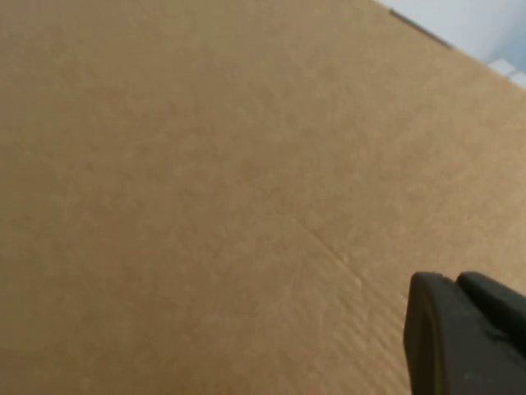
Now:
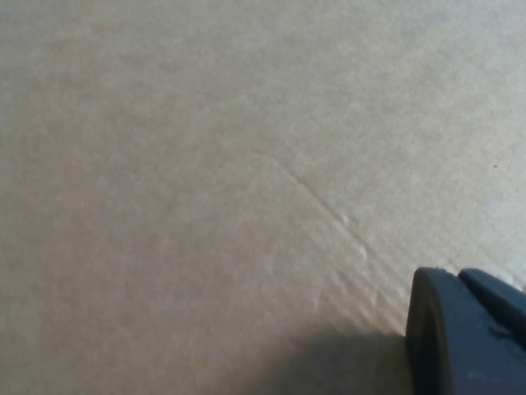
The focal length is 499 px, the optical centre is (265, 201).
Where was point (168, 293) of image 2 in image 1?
[217, 309]
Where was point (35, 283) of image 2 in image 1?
[131, 302]
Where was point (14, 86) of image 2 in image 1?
[117, 174]
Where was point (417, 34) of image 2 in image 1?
[408, 121]
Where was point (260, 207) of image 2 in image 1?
[282, 251]
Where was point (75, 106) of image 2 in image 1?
[157, 186]
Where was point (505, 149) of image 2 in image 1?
[476, 206]
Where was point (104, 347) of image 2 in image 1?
[175, 343]
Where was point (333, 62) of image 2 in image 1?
[340, 146]
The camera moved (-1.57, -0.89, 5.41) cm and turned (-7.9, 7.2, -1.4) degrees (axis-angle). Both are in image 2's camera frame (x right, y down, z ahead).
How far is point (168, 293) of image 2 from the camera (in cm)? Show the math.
In image 1: (217, 309)
Lens distortion: small
Without the rotation = (217, 309) rotated by (7.9, -7.2, 1.4) degrees = (152, 238)
Parallax in y = 238 - 293 = -55 px
Pixels from centre = 238 - 201 = 37 px
Depth = (focal length × move down - pixels from centre × move ahead) / parallax = (499 × (-0.89) - 37 × 5.41) / (-55) = (-444.11 - 200.17) / (-55) = -644.28 / (-55) = 11.7 cm
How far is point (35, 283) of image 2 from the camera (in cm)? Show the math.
In image 1: (131, 302)
Lens distortion: small
Without the rotation = (131, 302) rotated by (7.9, -7.2, 1.4) degrees = (62, 230)
Parallax in y = 230 - 283 = -53 px
Pixels from centre = 230 - 201 = 29 px
Depth = (focal length × move down - pixels from centre × move ahead) / parallax = (499 × (-0.89) - 29 × 5.41) / (-53) = (-444.11 - 156.89) / (-53) = -601 / (-53) = 11.3 cm
